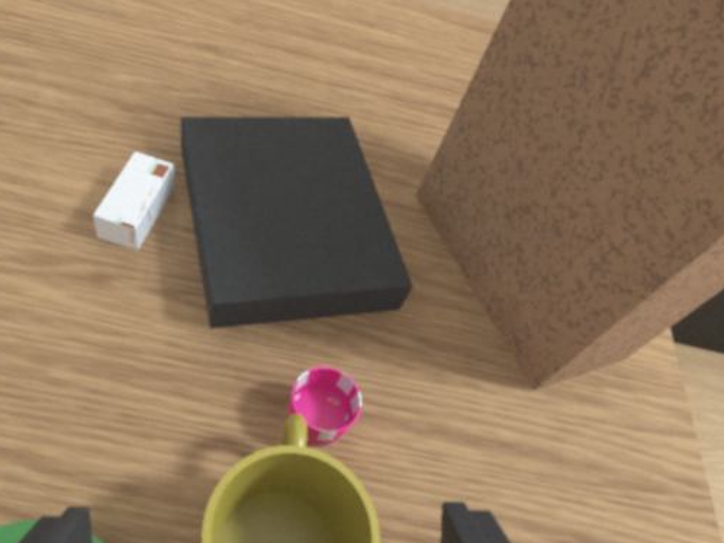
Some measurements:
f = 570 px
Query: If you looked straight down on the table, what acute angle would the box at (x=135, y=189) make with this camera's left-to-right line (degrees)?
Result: 78
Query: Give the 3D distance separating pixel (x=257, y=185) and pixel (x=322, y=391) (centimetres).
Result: 16.3
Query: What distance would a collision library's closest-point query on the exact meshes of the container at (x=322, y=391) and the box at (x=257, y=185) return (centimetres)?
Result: 5.3
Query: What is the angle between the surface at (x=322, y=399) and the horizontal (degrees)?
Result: 0
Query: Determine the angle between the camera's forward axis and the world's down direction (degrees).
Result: 40
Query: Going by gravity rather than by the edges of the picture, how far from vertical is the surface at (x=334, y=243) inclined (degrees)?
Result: 90
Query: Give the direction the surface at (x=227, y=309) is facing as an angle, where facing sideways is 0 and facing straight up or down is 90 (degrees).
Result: 1
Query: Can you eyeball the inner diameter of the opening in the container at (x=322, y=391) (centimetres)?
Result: 4.1
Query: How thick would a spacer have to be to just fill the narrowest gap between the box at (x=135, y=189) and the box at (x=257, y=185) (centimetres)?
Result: 1.0
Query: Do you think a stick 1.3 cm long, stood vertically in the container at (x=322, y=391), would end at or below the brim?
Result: Yep.
